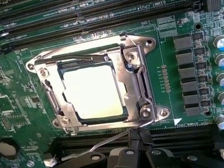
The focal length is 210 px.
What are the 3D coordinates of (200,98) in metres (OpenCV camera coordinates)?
(0.065, 0.010, 0.150)

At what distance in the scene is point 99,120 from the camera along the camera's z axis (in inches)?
6.85

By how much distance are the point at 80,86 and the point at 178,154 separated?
98mm

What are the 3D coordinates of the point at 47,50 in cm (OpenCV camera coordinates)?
(-4.8, -2.5, 15.9)

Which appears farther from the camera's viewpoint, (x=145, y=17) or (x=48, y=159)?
(x=48, y=159)

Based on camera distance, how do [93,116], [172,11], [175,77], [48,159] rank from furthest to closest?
[48,159]
[93,116]
[175,77]
[172,11]

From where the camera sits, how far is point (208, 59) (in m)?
0.136

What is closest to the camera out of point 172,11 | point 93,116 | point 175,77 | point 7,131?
point 172,11

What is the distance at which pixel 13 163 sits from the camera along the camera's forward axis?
0.237 meters

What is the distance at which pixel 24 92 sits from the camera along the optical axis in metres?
0.185

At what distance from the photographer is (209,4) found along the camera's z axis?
10.4 centimetres

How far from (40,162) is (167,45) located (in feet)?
0.584

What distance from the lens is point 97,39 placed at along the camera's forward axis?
0.145m

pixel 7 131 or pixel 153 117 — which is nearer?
pixel 153 117

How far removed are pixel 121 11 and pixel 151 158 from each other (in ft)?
0.292

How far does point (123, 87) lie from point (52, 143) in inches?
3.67

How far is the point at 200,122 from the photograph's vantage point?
160 millimetres

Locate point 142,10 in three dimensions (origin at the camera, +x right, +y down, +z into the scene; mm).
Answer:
(19, -46, 130)

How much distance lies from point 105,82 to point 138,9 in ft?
0.185

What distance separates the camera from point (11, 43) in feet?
0.528

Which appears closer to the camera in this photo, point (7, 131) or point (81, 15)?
point (81, 15)

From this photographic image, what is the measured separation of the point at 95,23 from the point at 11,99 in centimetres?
10.9

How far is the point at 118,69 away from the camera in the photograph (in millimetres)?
146
